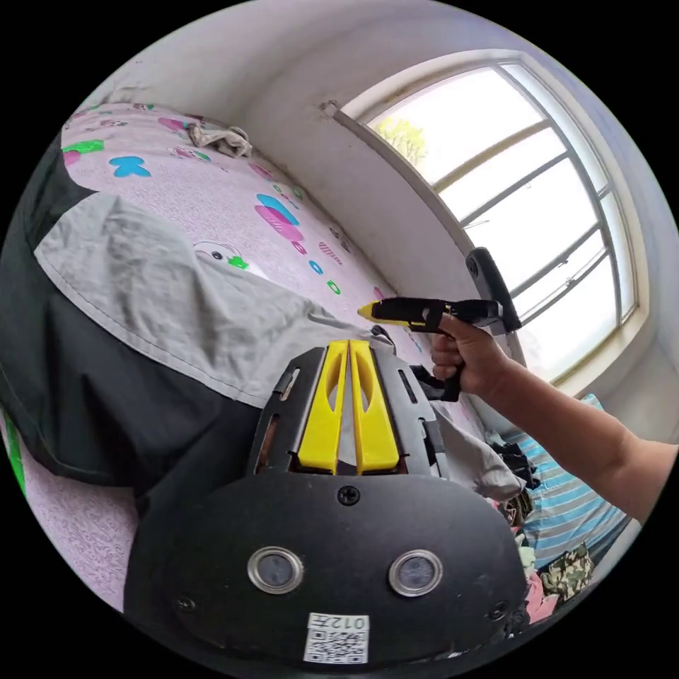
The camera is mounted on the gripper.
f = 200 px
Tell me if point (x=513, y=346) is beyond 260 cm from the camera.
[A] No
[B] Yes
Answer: [A] No
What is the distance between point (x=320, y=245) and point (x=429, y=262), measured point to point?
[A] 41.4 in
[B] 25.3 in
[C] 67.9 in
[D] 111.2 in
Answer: [B] 25.3 in
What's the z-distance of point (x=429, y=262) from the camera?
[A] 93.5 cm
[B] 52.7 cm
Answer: [A] 93.5 cm
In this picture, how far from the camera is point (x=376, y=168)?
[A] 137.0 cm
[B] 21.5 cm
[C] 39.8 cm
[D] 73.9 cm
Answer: [D] 73.9 cm
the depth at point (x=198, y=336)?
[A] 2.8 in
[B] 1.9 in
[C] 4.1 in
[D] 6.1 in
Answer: [D] 6.1 in
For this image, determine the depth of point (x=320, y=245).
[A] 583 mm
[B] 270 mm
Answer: [A] 583 mm
